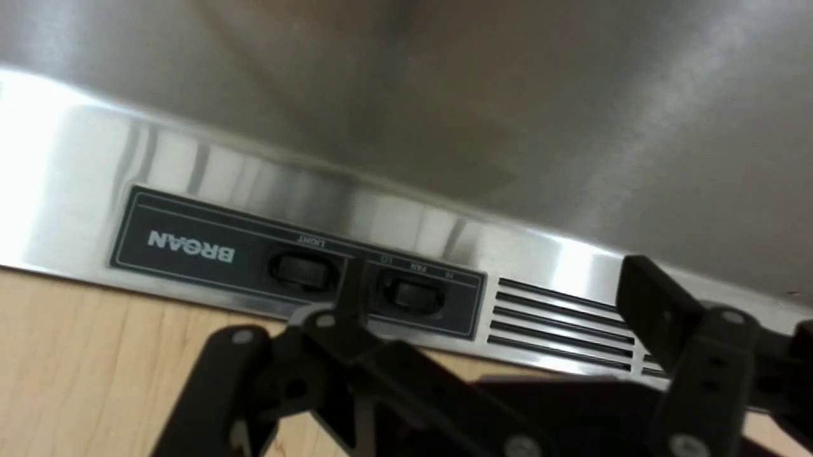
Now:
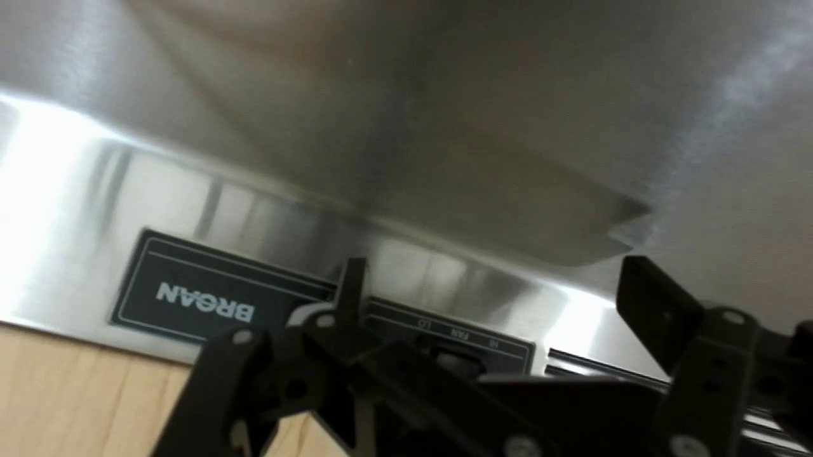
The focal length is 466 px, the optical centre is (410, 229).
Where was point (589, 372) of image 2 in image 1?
[537, 297]
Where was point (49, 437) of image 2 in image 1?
[65, 364]
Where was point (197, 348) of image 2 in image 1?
[187, 286]
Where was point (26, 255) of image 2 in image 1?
[30, 211]
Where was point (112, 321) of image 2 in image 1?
[110, 265]
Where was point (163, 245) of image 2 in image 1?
[151, 199]
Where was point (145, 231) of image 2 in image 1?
[133, 187]
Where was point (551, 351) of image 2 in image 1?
[501, 280]
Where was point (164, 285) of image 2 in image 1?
[154, 233]
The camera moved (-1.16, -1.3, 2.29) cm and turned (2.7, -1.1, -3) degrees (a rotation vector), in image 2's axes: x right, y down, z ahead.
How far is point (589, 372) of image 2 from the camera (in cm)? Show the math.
Match in image 1: (537, 297)
Lens distortion: small
Corrected for the turn = (537, 297) rotated by (-2.7, 1.1, 3) degrees = (543, 327)
Parallax in x = 543 − 589 = -46 px
Pixels from centre = 543 − 410 = 133 px
Depth = (focal length × move right − pixels from centre × move ahead) / parallax = (466 × (-1.16) − 133 × 2.29) / (-46) = (-540.56 − 304.57) / (-46) = -845.13 / (-46) = 18.4 cm
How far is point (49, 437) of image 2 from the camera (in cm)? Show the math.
Match in image 1: (65, 364)
Lens distortion: small
Corrected for the turn = (65, 364) rotated by (-2.7, 1.1, 3) degrees = (67, 368)
Parallax in y = 368 − 437 = -69 px
Pixels from centre = 368 − 229 = 139 px
Depth = (focal length × move down − pixels from centre × move ahead) / parallax = (466 × (-1.3) − 139 × 2.29) / (-69) = (-605.8 − 318.31) / (-69) = -924.11 / (-69) = 13.4 cm
